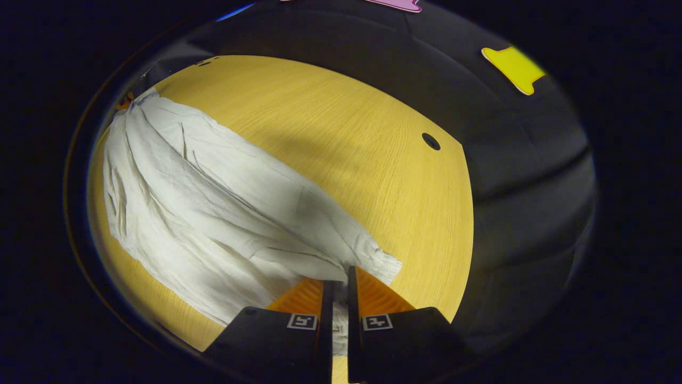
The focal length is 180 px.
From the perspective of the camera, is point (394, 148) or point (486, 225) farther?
point (486, 225)

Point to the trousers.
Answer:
[213,213]

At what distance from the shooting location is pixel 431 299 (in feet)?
0.526

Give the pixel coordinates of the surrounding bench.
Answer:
(373, 170)

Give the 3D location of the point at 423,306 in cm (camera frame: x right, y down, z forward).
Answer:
(10.2, 15.6, 15.3)

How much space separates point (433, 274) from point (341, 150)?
22.3 cm

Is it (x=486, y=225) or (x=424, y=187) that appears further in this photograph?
(x=486, y=225)

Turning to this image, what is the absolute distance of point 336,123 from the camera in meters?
0.240

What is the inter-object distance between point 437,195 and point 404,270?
14.8cm

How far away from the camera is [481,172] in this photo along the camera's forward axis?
47.2 centimetres

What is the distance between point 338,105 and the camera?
26.6 centimetres

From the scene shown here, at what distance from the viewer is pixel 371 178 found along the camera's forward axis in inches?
8.32

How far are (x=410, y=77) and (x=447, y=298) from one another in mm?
536

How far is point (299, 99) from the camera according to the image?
0.800ft

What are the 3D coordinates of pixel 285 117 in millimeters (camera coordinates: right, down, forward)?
(-82, -129, 215)

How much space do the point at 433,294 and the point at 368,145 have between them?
25.3 cm

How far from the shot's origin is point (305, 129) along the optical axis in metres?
0.214

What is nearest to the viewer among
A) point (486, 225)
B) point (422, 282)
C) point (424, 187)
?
point (422, 282)

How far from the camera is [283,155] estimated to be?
185 millimetres
